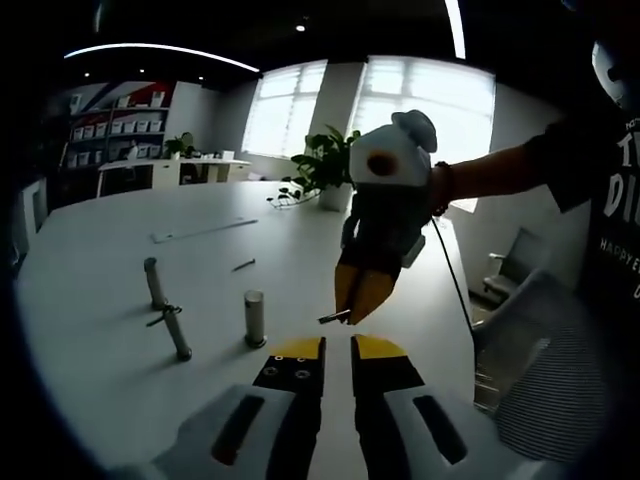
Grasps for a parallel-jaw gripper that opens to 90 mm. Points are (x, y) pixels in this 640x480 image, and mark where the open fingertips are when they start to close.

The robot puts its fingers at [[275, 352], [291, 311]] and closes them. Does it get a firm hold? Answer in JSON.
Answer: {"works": false, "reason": "misses"}

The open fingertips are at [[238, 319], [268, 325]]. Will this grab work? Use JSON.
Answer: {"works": true}

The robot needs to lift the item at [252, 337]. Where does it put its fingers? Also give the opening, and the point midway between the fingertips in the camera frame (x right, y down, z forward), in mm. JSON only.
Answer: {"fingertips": [[233, 316], [275, 321]], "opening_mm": 44, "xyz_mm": [-80, 77, 195]}

